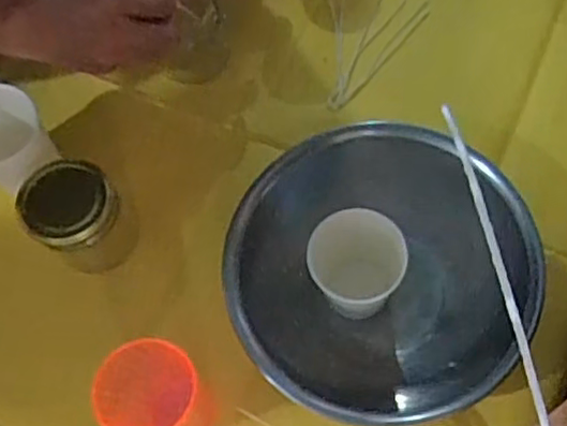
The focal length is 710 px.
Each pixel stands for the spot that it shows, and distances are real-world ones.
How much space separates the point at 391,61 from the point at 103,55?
0.278 meters

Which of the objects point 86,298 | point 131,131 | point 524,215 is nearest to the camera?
point 524,215

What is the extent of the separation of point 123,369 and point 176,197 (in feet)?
0.620

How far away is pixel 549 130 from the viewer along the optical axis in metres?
0.662

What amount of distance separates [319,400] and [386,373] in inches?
3.33

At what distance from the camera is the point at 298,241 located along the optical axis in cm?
60.6

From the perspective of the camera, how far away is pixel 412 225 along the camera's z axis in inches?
23.55

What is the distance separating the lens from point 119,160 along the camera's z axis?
25.86 inches

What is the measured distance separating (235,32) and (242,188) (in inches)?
5.95

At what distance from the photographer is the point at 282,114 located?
0.676 meters

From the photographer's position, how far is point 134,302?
2.020ft

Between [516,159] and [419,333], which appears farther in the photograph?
[516,159]

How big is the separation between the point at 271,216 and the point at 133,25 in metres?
0.179

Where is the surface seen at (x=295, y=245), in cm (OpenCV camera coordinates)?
(1.1, 2.7, 60.7)

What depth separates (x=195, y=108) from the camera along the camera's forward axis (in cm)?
68.6

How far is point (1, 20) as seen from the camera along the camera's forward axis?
1.825ft

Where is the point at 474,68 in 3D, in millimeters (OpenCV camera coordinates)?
(197, -150, 719)

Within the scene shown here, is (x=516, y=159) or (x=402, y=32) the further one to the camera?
(x=402, y=32)

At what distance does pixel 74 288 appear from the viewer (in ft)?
2.021

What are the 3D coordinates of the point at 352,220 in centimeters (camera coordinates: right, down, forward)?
(5.2, 0.6, 53.8)

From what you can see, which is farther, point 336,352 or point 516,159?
point 516,159

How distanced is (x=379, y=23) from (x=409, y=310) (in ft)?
0.996

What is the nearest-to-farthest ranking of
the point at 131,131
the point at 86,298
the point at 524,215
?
the point at 524,215 → the point at 86,298 → the point at 131,131
